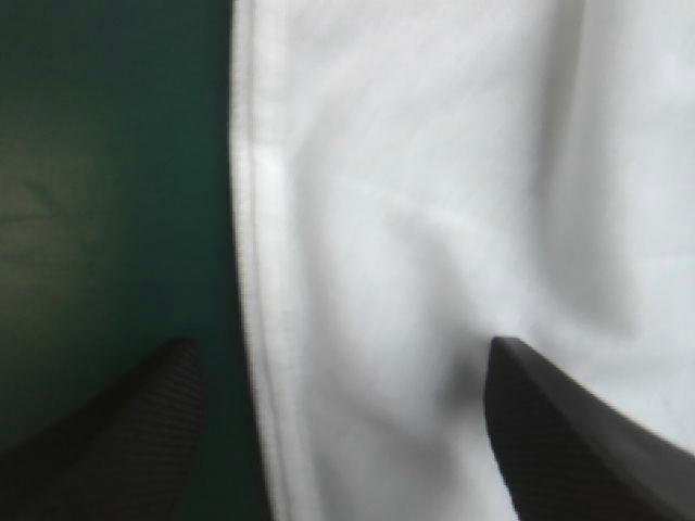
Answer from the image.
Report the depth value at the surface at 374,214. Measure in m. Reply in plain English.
The surface at 374,214 appears at a camera distance of 0.126 meters.
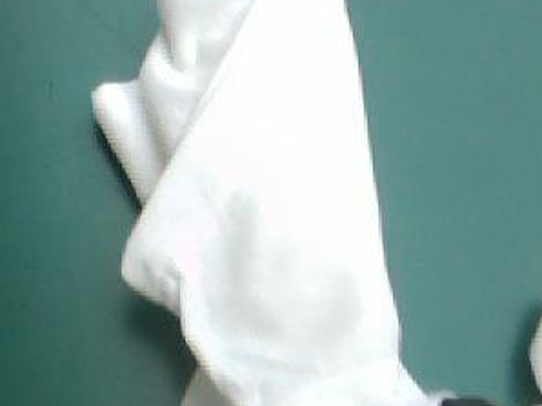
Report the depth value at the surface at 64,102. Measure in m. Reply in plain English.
The surface at 64,102 appears at a camera distance of 0.337 meters.
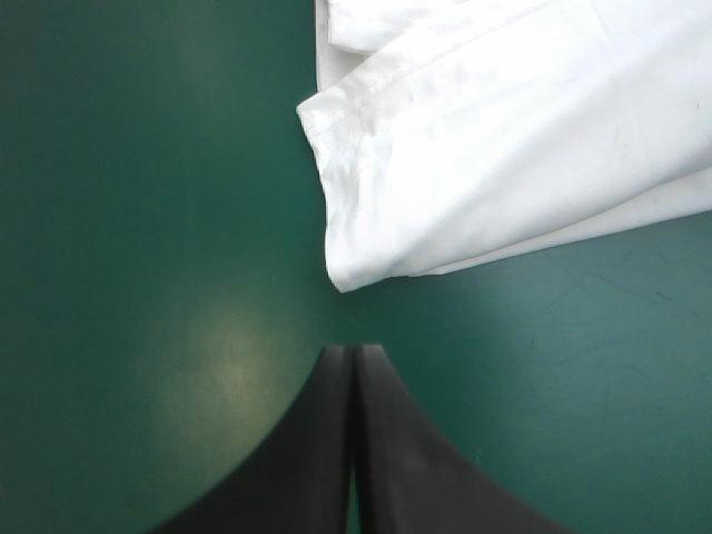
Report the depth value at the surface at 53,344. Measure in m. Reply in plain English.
The surface at 53,344 appears at a camera distance of 0.361 meters.
